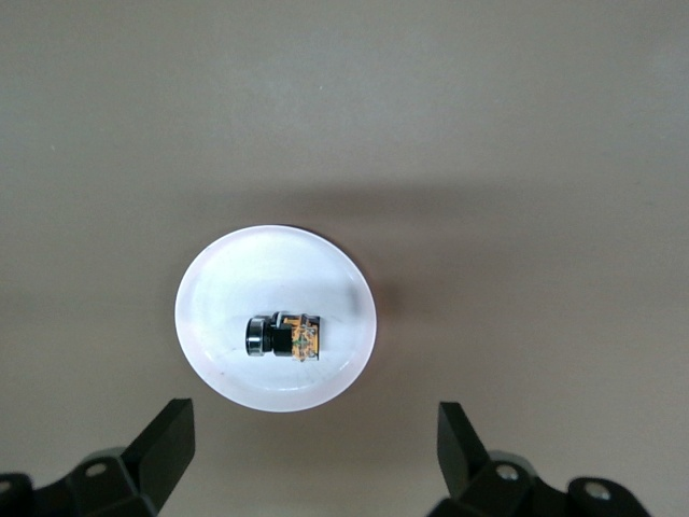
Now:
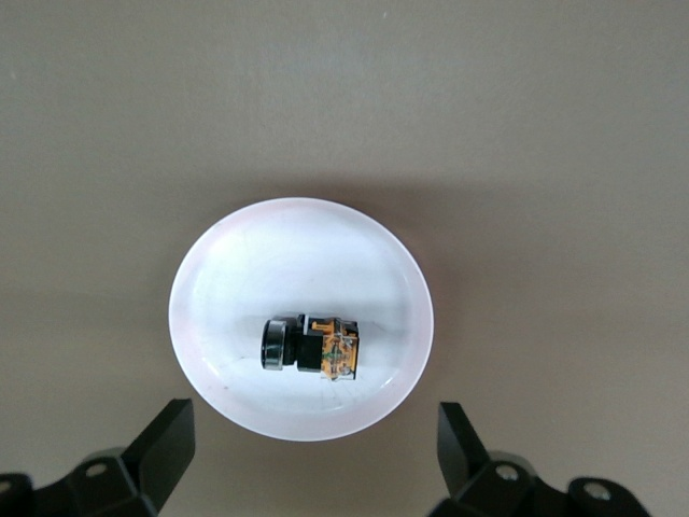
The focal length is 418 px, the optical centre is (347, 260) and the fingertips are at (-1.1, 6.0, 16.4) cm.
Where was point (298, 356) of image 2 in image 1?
[274, 345]
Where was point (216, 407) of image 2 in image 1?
[216, 388]
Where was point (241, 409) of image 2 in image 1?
[235, 389]
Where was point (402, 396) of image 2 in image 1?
[356, 374]
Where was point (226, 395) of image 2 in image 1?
[223, 379]
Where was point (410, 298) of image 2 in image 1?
[358, 297]
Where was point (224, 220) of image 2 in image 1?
[213, 244]
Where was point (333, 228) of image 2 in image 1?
[297, 247]
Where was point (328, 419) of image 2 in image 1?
[303, 394]
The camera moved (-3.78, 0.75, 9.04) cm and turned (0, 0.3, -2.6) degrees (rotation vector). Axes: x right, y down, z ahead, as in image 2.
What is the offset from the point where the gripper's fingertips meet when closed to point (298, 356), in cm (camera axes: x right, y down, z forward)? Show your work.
Same point in image 1: (274, 345)
Lens distortion: small
Without the rotation = (274, 345) rotated by (0, -0.3, 2.6) degrees = (268, 342)
Disparity in x = 268 − 298 = -30 px
Pixels from centre = 268 − 347 = -79 px
Depth = (focal length × move right − pixels from centre × move ahead) ÷ disparity = (418 × (-3.78) − (-79) × 9.04) ÷ (-30) = (-1580.04 − (-714.16)) ÷ (-30) = -865.88 ÷ (-30) = 28.9 cm
Right of the camera = (x − centre x) × depth ÷ focal length = (298 − 347) × 28.9 ÷ 418 = -3.4 cm
Down from the camera = (y − centre y) × depth ÷ focal length = (356 − 260) × 28.9 ÷ 418 = 6.6 cm
Offset = (right, down, depth) − fingertips = (-3.4, 6.6, 28.9) − (-1.1, 6.0, 16.4) = (-2.3, 0.6, 12.5) cm
Would closing now pinch that exact spot? no
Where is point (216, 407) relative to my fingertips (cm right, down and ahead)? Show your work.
Same point in image 1: (216, 388)
Lens distortion: small
Without the rotation = (216, 388) rotated by (0, -0.3, 2.6) degrees = (208, 382)
Disparity in y = 382 − 407 = -25 px
Pixels from centre = 382 − 260 = 122 px
Depth = (focal length × move down − pixels from centre × move ahead) ÷ disparity = (418 × 0.75 − 122 × 9.04) ÷ (-25) = (313.5 − 1102.88) ÷ (-25) = -789.38 ÷ (-25) = 31.6 cm
Right of the camera ≈ -10.0 cm
Down from the camera ≈ 11.3 cm
Offset = (right, down, depth) − fingertips = (-10.0, 11.3, 31.6) − (-1.1, 6.0, 16.4) = (-8.9, 5.3, 15.2) cm
Would closing now pinch that exact spot? no
